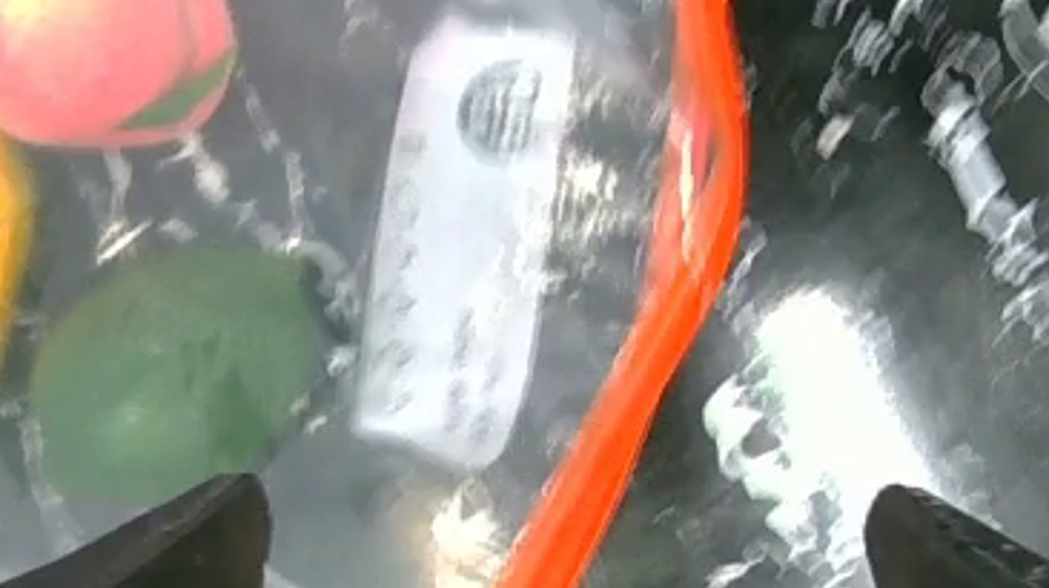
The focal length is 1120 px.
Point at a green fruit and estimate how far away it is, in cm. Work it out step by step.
Location: (173, 374)
Edge pixels: (36, 408), (325, 333)
Size in pixels = √((325 − 36)² + (408 − 333)²) = 299 px
True size ≈ 10.1 cm
Depth = focal length × true size / size in pixels = 1120 × 10.1 / 299 = 37.8 cm
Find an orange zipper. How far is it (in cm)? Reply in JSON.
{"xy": [609, 460], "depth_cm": 27.0}
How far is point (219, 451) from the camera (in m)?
0.363
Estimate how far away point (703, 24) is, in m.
0.274
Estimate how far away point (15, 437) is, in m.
0.367
